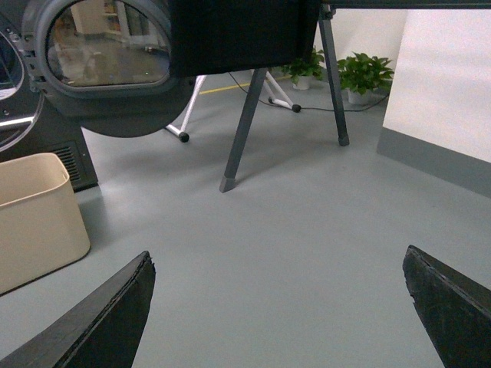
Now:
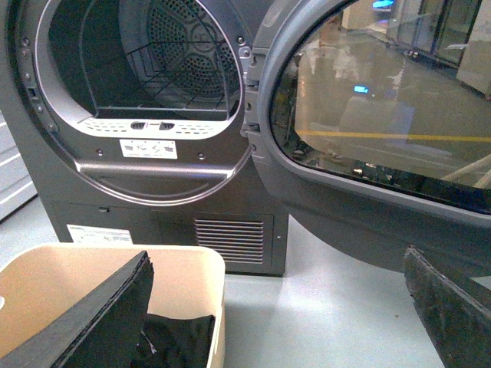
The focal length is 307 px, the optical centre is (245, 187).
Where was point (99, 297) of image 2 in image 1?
on the gripper
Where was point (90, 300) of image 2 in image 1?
on the gripper
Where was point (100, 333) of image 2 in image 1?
on the gripper
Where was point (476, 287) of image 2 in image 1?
on the gripper
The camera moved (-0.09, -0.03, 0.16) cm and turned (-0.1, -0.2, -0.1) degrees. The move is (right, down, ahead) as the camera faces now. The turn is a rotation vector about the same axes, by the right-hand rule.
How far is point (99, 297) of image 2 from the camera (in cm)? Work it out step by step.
In image 1: it moves with the camera, so can't triangulate
Estimated depth ≈ 7.6 cm
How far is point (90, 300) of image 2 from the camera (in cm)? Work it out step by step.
In image 1: it moves with the camera, so can't triangulate
Estimated depth ≈ 7.4 cm
